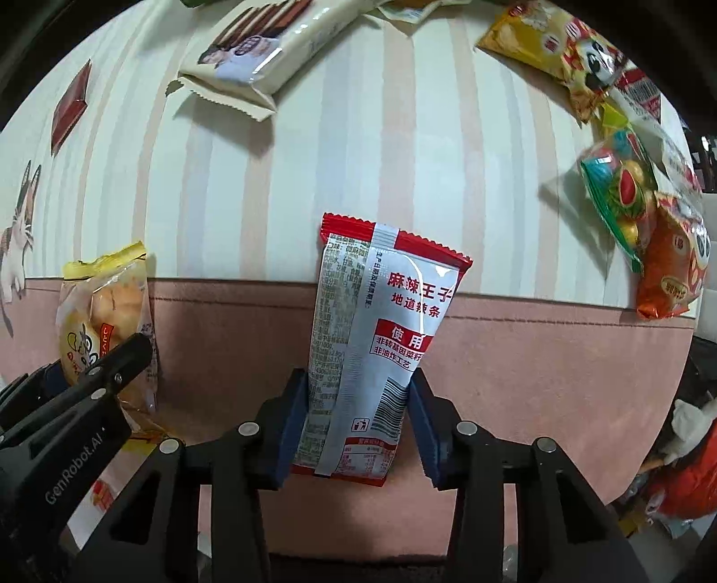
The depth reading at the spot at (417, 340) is 4.0 in.
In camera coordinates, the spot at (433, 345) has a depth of 4.3 in.
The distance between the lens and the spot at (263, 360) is 4.5 in.
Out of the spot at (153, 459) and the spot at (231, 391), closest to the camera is the spot at (153, 459).
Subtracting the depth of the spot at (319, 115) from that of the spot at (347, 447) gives 1.0 in.
